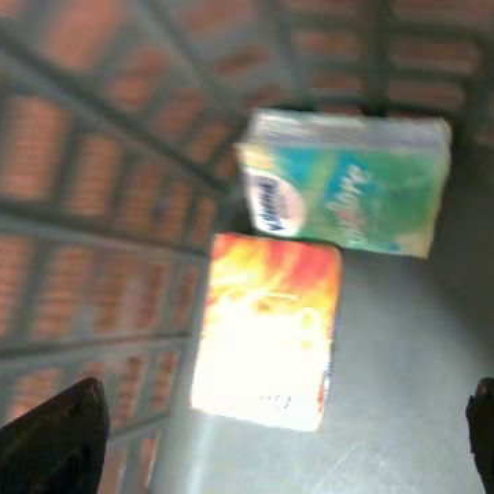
Operator: How far apart sideways are the gripper tips and the green packet, and in what direction in centimeters?
Robot: 2.3 centimeters to the right
Operator: Give me the depth of the green packet. (Unit: centimeters)
Robot: about 15.7 centimeters
